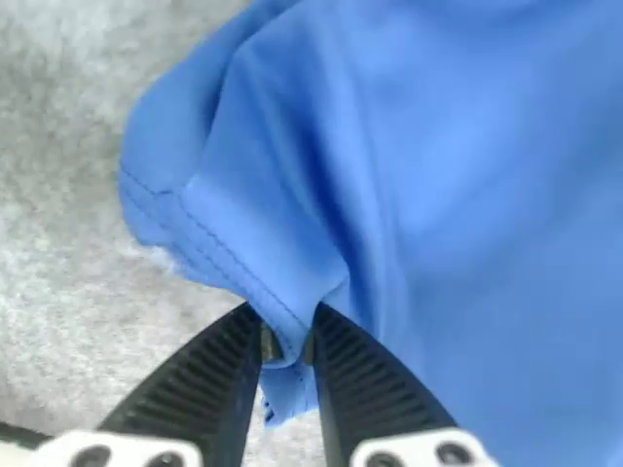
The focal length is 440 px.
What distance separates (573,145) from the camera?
0.139 metres

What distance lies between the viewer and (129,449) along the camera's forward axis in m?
0.070

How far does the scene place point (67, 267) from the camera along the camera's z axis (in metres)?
0.174

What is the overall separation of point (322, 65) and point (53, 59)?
85 mm

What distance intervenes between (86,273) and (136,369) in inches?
2.06

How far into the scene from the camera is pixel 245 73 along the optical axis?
125 mm

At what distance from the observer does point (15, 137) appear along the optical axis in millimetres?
150

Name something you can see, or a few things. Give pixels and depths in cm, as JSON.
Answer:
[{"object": "blue shirt", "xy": [438, 195], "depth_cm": 14.6}]

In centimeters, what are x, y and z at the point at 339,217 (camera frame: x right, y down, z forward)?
(0.6, -0.6, 14.6)

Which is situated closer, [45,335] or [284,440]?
[45,335]

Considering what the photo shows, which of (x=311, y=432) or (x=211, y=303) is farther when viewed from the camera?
(x=311, y=432)

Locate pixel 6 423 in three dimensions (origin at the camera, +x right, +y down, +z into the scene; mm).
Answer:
(-160, 97, 222)

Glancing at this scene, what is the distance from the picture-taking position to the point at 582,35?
123mm

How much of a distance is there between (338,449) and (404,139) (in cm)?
9.1

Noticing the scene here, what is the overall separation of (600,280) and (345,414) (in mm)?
124

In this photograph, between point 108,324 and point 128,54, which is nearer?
point 128,54

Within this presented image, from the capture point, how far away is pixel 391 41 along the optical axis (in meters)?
0.122

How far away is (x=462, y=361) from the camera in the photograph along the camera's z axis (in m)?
0.180
